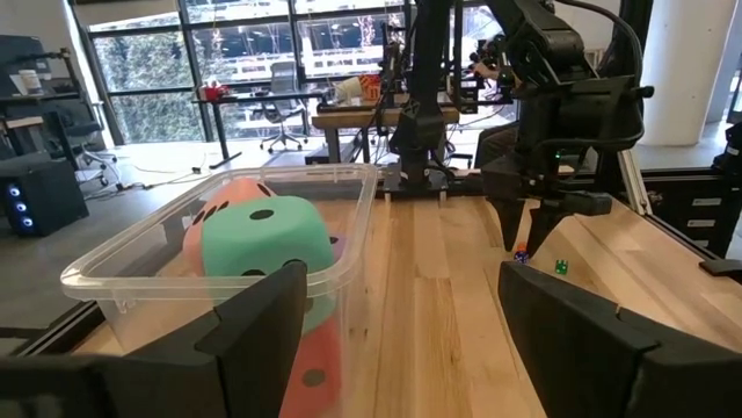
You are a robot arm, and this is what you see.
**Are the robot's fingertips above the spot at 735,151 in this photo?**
no

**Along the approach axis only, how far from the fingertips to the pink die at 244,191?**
roughly 20 cm

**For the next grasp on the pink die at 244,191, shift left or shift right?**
left

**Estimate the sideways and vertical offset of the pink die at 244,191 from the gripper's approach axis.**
12 cm to the left / 4 cm down

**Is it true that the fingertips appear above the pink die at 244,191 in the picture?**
no

